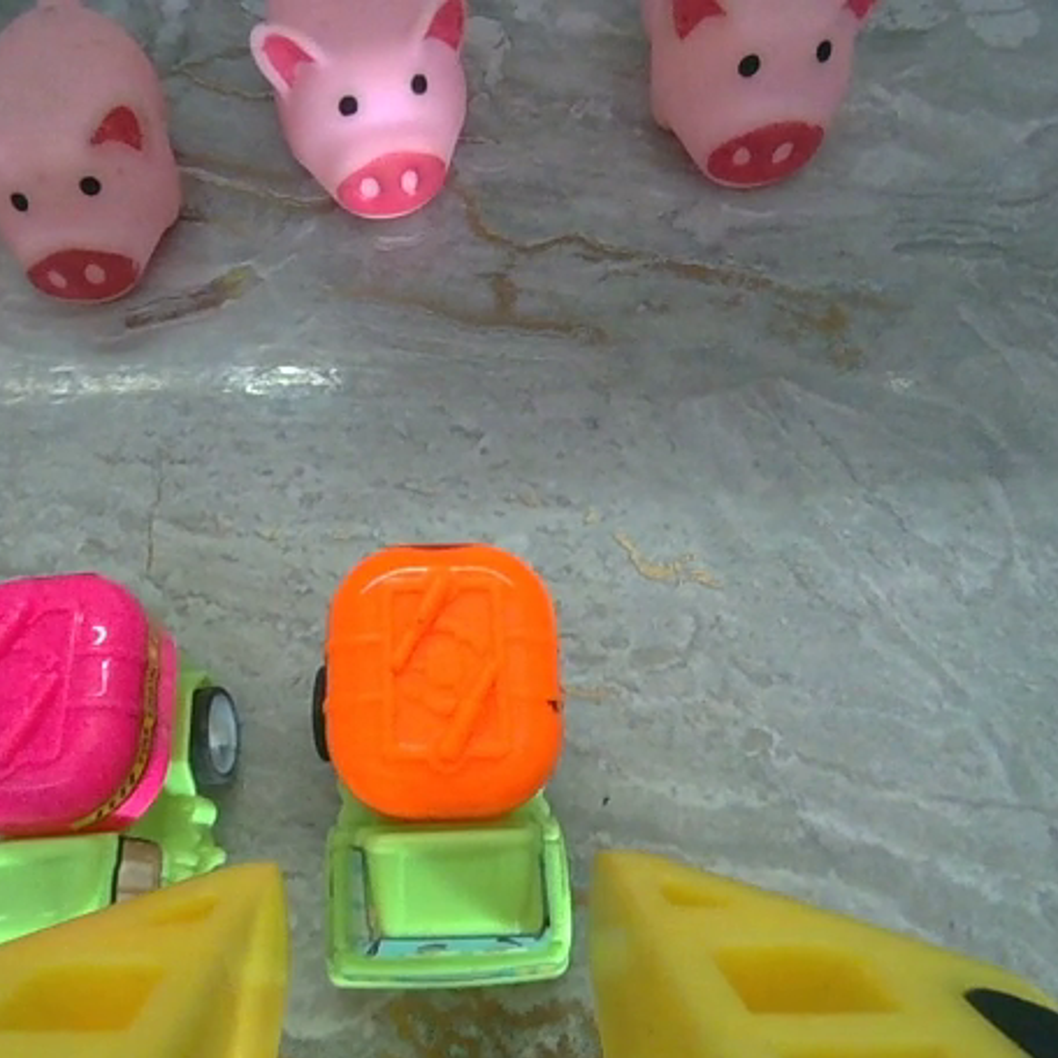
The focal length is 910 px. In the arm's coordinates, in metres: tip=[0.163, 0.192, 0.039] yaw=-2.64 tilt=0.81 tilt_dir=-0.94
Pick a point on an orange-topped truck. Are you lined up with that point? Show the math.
Orange-topped truck: at (441, 678)
Spot straight below the gripper: (443, 900)
Gap right in the picture ~ 0.003 m
Gap up in the picture ~ 0.021 m
Picture right, in the arm's axes = (cos(yaw), sin(yaw)) = (cos(-2.64), sin(-2.64)) = (-0.877, -0.481)
Picture up, in the arm's axes = (-sin(yaw), cos(yaw)) = (0.481, -0.877)
Move = gap right * picture right + gap up * picture up = 0.003 * (-0.877, -0.481) + 0.021 * (0.481, -0.877) = (0.007, -0.020) m
Target = tip + move = (0.163, 0.192) + (0.007, -0.020) = (0.170, 0.172) m
Length of the move = sqrt(0.007**2 + (-0.020)**2) = 0.021 m
Lined up (within 0.02 m)? 0.021 >= 0.02, so no
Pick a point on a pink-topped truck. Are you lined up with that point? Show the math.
Pink-topped truck: at (38, 701)
Spot straight below the gripper: (443, 900)
Gap right in the picture ~ -0.042 m
Gap up in the picture ~ 0.021 m
Picture right, in the arm's axes = (cos(yaw), sin(yaw)) = (cos(-2.64), sin(-2.64)) = (-0.877, -0.481)
Picture up, in the arm's axes = (-sin(yaw), cos(yaw)) = (0.481, -0.877)
Move = gap right * picture right + gap up * picture up = -0.042 * (-0.877, -0.481) + 0.021 * (0.481, -0.877) = (0.047, 0.002) m
Target = tip + move = (0.163, 0.192) + (0.047, 0.002) = (0.210, 0.194) m
Length of the move = sqrt(0.047**2 + 0.002**2) = 0.047 m
Lined up (within 0.02 m)? 0.047 >= 0.02, so no
